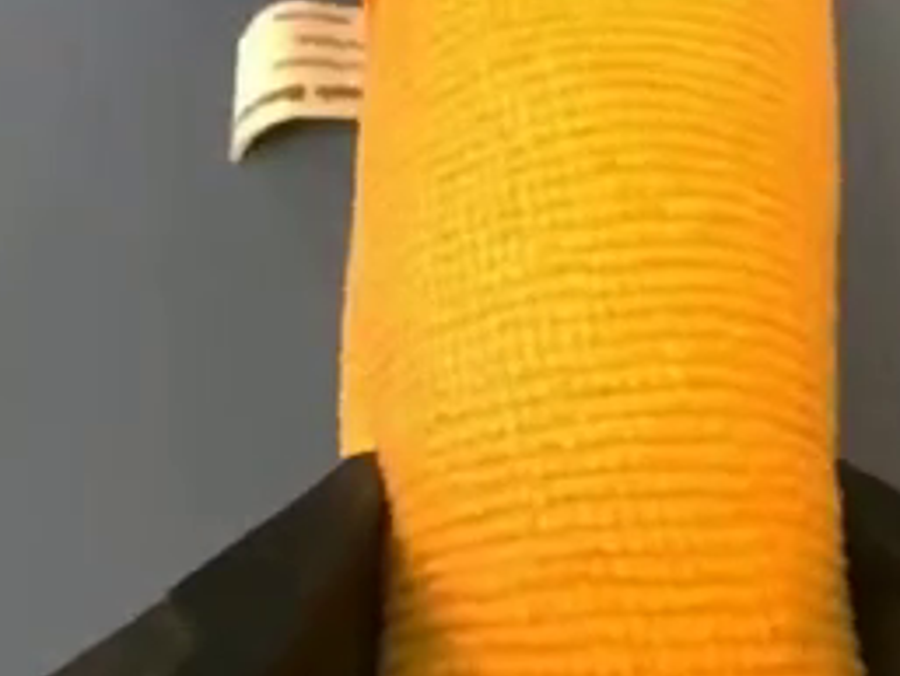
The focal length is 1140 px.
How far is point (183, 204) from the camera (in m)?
0.165
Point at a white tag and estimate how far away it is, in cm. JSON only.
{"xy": [302, 54], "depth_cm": 16.9}
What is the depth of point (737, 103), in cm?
10.7
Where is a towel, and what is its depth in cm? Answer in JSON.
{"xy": [590, 292], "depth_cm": 9.7}
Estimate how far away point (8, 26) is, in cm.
19.4
